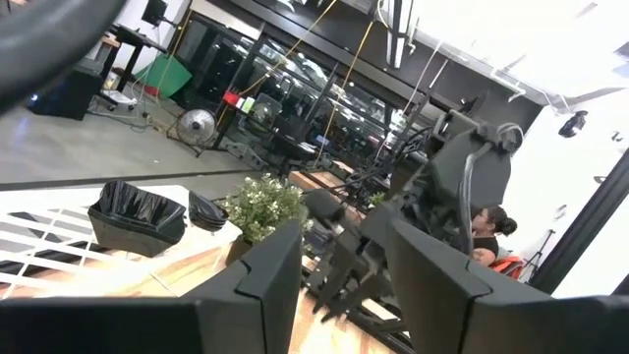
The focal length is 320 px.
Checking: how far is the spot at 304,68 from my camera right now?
about 15.0 feet
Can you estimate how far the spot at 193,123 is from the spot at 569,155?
about 15.0 feet
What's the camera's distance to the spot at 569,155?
about 11.9 feet
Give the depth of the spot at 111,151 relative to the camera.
about 9.6 feet
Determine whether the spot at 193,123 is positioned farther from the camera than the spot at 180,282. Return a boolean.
true
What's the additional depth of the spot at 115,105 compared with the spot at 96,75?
about 2.6 feet
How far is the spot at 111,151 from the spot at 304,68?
about 9.0 feet
